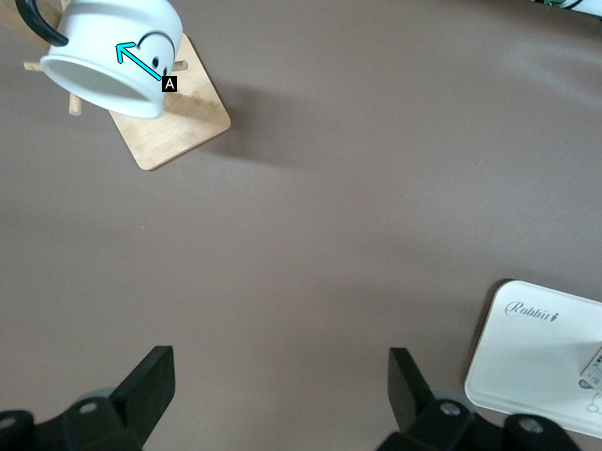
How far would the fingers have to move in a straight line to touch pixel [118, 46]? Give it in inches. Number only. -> 10.1
